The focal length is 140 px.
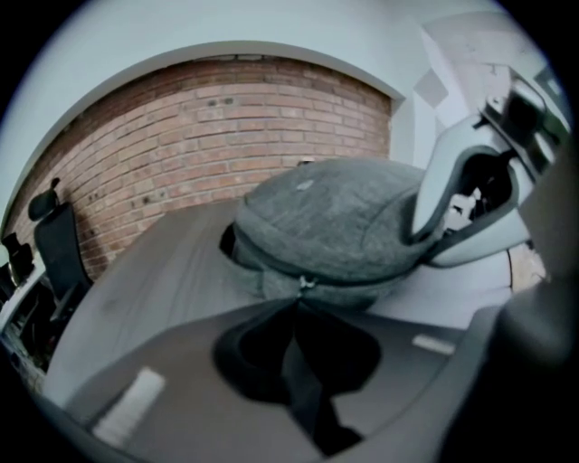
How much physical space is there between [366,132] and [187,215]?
1.057 meters

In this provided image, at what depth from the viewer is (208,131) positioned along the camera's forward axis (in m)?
0.446

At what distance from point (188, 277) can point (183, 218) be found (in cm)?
35.1

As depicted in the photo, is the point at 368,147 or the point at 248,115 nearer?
the point at 248,115

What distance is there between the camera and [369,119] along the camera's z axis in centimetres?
63.9

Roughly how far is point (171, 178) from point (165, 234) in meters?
0.336

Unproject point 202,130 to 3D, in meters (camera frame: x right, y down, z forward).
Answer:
(-0.370, -0.427, 0.434)

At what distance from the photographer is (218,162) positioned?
0.516 m

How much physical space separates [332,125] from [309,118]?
0.137 meters

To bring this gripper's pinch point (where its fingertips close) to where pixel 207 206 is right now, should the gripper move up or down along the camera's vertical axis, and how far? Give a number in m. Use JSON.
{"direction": "up", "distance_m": 0.160}

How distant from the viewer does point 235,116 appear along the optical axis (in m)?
0.454

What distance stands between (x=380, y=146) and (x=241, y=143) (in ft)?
2.926

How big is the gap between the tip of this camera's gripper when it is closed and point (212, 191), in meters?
0.623

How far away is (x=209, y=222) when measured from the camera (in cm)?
36.4

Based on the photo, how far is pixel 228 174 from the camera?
1.811ft

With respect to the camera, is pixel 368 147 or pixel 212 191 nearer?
pixel 212 191

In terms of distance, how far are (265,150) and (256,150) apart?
0.041m

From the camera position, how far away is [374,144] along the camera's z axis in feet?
2.378

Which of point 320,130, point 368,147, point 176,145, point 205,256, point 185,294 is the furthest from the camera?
point 368,147

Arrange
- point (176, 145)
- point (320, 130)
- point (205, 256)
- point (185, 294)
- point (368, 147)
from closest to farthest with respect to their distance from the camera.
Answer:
point (185, 294), point (205, 256), point (176, 145), point (320, 130), point (368, 147)

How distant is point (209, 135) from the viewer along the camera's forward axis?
1.487 ft

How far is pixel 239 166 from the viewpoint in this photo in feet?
1.822

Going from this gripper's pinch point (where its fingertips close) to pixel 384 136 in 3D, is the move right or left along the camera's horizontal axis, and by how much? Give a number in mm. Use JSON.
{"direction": "right", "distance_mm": 655}

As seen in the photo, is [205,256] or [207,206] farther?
[207,206]

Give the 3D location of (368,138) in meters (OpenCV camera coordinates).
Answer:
(0.498, -0.595, 0.696)

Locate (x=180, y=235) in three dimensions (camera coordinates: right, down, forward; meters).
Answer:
(-0.286, 0.010, 0.298)

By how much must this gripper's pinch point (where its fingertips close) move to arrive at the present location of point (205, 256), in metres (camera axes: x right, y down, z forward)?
(-0.161, -0.009, 0.112)
